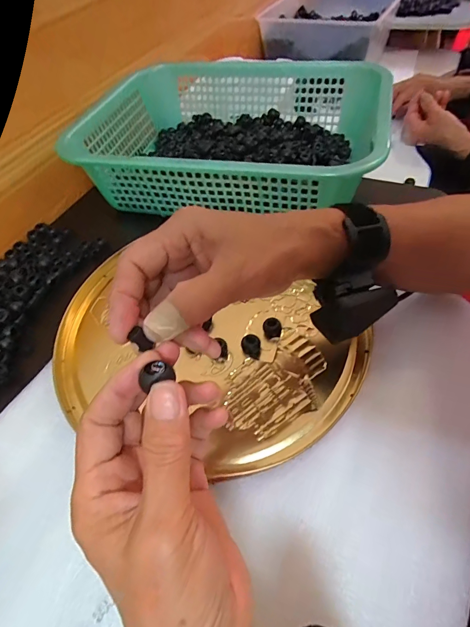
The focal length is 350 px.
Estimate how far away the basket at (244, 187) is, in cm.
48.3
